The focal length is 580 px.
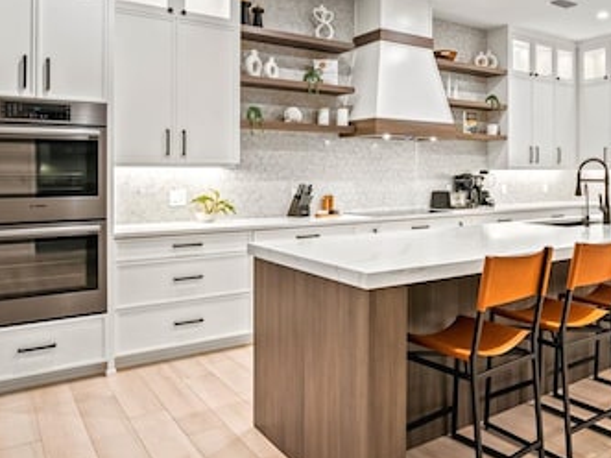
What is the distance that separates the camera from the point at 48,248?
3.86 metres

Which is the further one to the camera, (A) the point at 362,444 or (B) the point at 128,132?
(B) the point at 128,132

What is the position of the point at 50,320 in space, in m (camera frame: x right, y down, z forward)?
(-1.50, 0.53, 3.89)

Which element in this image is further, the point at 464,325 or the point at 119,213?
the point at 119,213

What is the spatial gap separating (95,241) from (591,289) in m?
3.15

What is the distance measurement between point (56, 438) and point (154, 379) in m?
0.83

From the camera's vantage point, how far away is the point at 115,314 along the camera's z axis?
409 centimetres

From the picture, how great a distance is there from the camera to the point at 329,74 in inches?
211

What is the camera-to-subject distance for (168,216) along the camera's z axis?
4.87m

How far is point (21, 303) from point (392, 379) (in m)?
2.55

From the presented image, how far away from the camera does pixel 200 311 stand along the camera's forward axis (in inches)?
172

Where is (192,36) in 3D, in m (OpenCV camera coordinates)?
(-0.82, -1.46, 4.48)

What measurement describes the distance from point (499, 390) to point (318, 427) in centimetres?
107

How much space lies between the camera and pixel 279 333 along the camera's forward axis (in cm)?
275

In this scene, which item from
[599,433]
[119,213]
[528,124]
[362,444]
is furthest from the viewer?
[528,124]

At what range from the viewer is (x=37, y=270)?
385cm

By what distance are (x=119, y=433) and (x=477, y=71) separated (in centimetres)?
502

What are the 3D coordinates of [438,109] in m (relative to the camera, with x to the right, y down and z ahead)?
(1.31, -1.17, 5.52)

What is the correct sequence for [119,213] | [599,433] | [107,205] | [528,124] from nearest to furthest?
[599,433] < [107,205] < [119,213] < [528,124]

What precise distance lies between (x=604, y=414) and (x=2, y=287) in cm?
337

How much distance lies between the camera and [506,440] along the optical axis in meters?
2.71

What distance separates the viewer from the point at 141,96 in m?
4.35
